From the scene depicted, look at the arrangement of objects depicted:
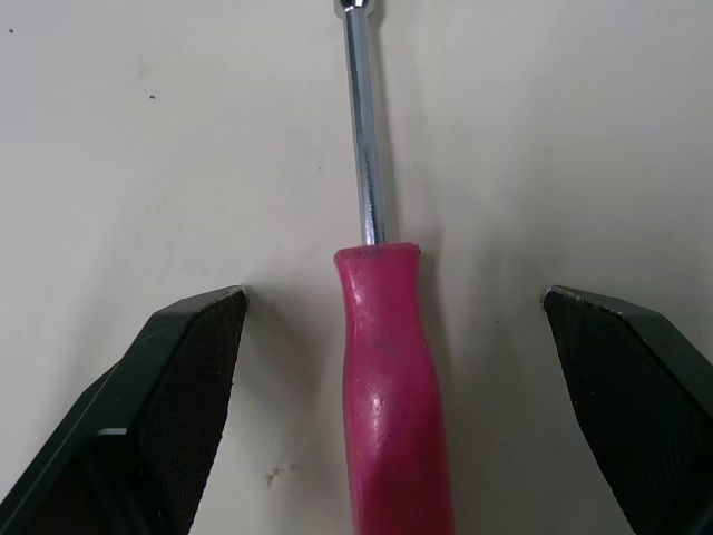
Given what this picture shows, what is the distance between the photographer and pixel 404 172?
103mm

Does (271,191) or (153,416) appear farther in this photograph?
(271,191)

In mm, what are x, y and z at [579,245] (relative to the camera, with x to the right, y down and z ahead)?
(50, -6, 100)

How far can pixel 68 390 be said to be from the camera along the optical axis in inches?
4.03

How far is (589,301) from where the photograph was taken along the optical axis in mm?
82

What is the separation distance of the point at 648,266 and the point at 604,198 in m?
0.018

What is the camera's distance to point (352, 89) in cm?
10.4

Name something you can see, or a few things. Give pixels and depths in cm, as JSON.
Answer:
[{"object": "pink-handled nut driver", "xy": [390, 390], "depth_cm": 8.4}]

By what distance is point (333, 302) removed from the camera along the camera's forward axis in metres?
0.101

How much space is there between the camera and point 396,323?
8.8 centimetres

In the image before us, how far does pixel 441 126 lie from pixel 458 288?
1.50 inches

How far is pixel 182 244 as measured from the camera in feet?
0.340

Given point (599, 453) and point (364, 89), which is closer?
point (599, 453)

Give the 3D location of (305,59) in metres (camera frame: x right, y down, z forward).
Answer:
(-0.013, -0.050, 0.105)

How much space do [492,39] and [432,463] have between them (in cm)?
9.7

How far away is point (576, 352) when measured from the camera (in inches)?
3.35

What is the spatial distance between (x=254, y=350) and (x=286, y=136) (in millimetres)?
51

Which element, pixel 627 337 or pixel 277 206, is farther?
pixel 277 206
